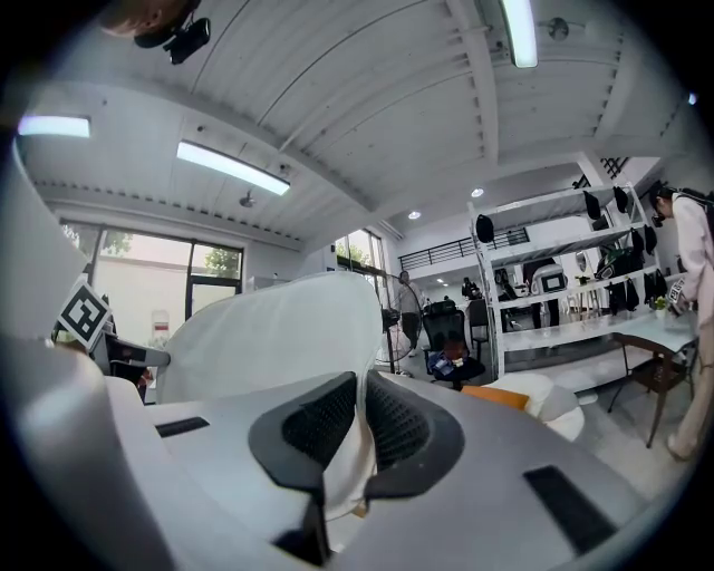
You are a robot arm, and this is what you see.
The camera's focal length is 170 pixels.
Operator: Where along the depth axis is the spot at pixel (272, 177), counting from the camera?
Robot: 1.72 metres
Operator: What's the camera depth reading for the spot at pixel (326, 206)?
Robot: 3.07 metres
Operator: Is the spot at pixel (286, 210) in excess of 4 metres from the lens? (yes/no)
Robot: no
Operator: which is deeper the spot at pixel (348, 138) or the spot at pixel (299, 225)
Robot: the spot at pixel (299, 225)
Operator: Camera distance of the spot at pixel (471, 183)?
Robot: 2.22 metres
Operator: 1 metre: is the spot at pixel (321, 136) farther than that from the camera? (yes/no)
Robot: yes
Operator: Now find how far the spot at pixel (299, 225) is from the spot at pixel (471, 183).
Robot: 3.44 metres
